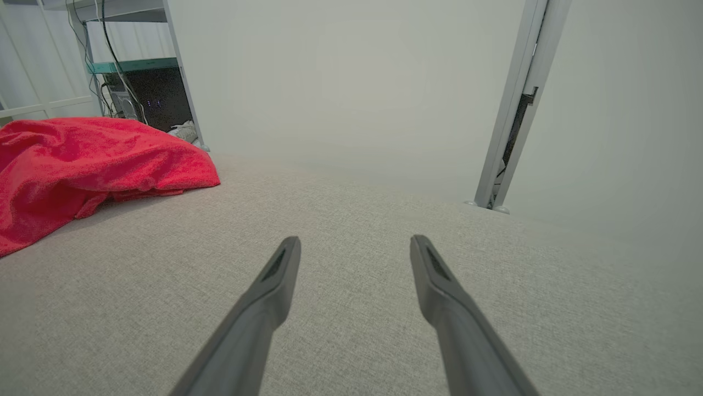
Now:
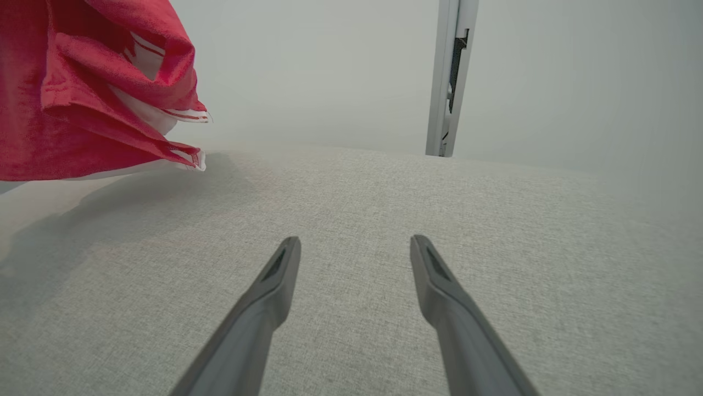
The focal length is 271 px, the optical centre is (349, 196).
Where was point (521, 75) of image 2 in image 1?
[590, 139]
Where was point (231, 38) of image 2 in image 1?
[301, 68]
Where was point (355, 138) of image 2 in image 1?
[405, 176]
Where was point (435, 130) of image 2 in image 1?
[490, 180]
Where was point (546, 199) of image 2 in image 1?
[623, 285]
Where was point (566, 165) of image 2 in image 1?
[627, 236]
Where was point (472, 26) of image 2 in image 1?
[542, 83]
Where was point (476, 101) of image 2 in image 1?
[538, 158]
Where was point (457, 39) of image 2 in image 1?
[523, 96]
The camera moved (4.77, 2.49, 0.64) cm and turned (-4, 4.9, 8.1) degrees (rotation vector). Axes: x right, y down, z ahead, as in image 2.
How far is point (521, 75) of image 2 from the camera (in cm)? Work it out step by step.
Match in image 1: (590, 139)
Lens distortion: too large to triangulate
Estimated depth: about 41.6 cm
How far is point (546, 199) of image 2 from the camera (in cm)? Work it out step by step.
Match in image 1: (623, 285)
Lens distortion: too large to triangulate
Estimated depth: about 24.4 cm
